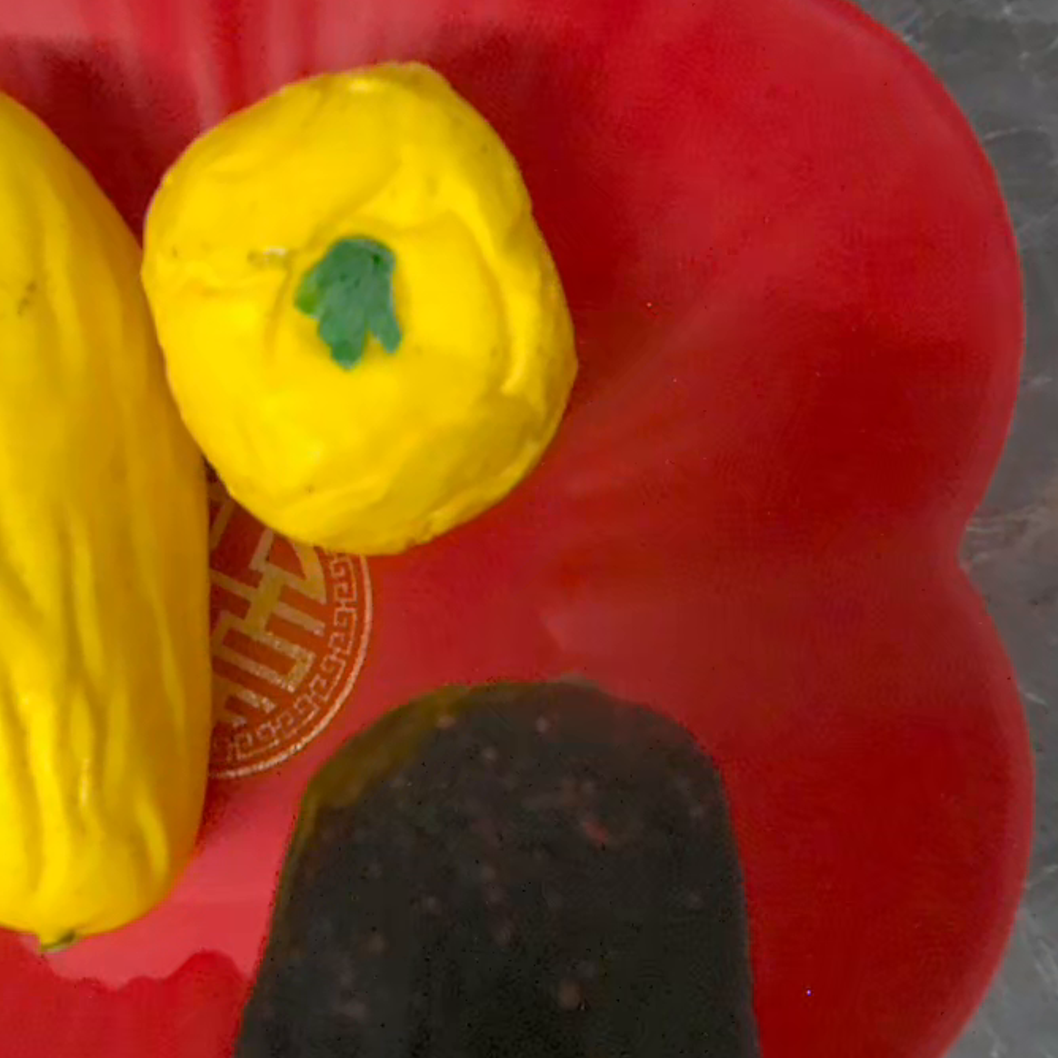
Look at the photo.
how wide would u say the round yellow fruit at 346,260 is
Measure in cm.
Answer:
5.3 cm
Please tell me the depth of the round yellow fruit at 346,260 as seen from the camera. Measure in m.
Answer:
0.135 m
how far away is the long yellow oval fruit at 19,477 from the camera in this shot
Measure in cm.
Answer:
14.9 cm
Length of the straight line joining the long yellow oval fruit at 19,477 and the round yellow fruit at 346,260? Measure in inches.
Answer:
2.1 in
